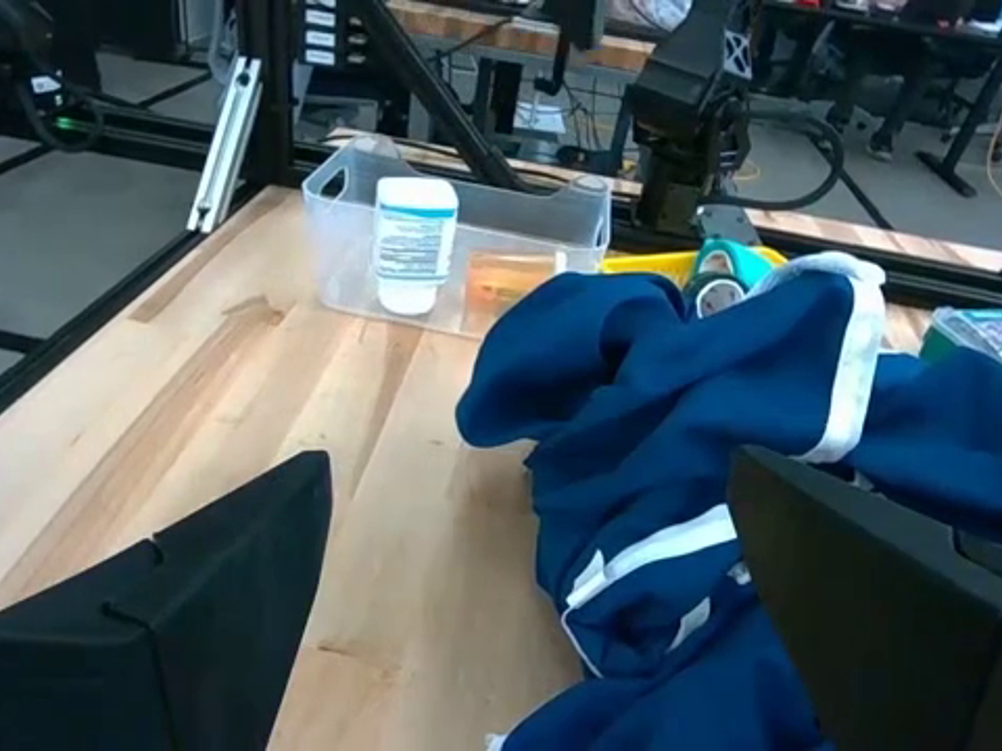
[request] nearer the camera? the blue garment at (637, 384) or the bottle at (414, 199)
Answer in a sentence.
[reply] Weighing the blue garment at (637, 384) against the bottle at (414, 199) for camera distance, the nearer is the blue garment.
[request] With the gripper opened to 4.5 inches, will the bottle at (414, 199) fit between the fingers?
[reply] yes
